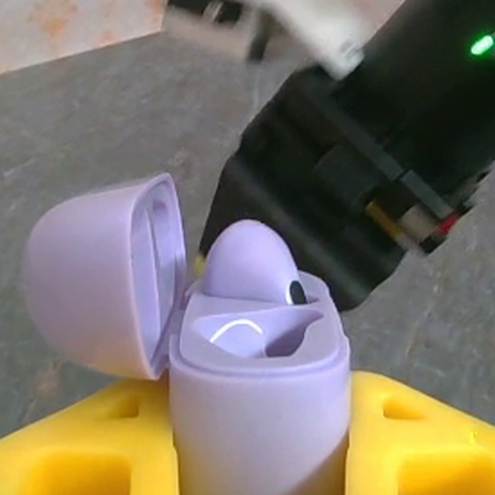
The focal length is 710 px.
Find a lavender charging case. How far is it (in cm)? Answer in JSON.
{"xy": [258, 411], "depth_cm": 6.9}
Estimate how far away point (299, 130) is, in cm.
21.0
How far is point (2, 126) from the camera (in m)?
0.614
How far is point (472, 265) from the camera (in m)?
0.537
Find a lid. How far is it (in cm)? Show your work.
Position in the image: (103, 269)
Edges: (92, 191), (121, 374)
Size in the image = √((121 - 92)² + (374 - 191)²) = 185 px
True size ≈ 2.0 cm
Distance from the camera = focal length · true size / size in the image = 710 · 2.0 / 185 = 7.7 cm
